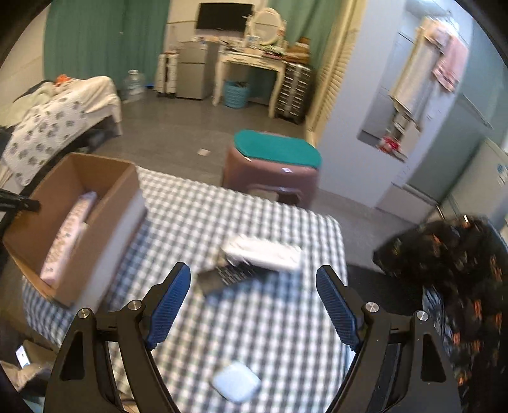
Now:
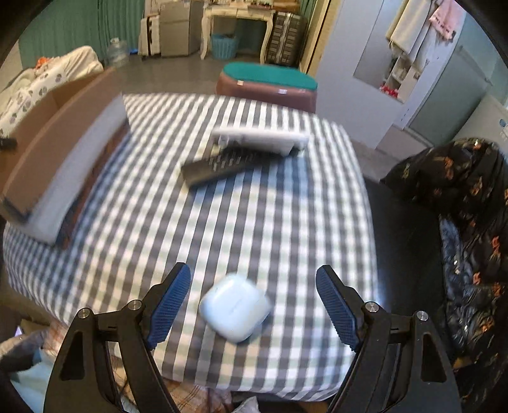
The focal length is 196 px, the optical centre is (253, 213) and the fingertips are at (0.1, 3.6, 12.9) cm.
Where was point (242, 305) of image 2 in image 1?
[240, 381]
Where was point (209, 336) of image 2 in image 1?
[215, 397]
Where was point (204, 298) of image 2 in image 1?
[214, 374]
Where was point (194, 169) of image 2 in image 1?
[207, 278]
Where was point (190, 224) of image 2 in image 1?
[203, 322]
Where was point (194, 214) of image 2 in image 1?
[206, 314]
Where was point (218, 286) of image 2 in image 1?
[226, 367]
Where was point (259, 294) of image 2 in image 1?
[253, 375]
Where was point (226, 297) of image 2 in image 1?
[229, 375]
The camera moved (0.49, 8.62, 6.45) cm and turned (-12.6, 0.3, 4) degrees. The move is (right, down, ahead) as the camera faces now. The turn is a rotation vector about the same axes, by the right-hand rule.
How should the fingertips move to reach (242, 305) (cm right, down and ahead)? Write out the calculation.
In image 1: (240, 381)
Lens distortion: too large to triangulate
Depth ≈ 13.8 cm
Right of the camera ≈ -0.9 cm
Down from the camera ≈ 7.1 cm
Offset = (right, down, depth) − fingertips = (-0.9, 7.1, 13.8) − (0.1, 3.6, 12.9) = (-1.0, 3.5, 0.9) cm
Would closing now pinch that exact spot? no
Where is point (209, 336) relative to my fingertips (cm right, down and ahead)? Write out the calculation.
In image 1: (215, 397)
Lens distortion: too large to triangulate
Depth ≈ 13.9 cm
Right of the camera ≈ -3.7 cm
Down from the camera ≈ 10.5 cm
Offset = (right, down, depth) − fingertips = (-3.7, 10.5, 13.9) − (0.1, 3.6, 12.9) = (-3.8, 6.9, 1.0) cm
Would closing now pinch that exact spot? no
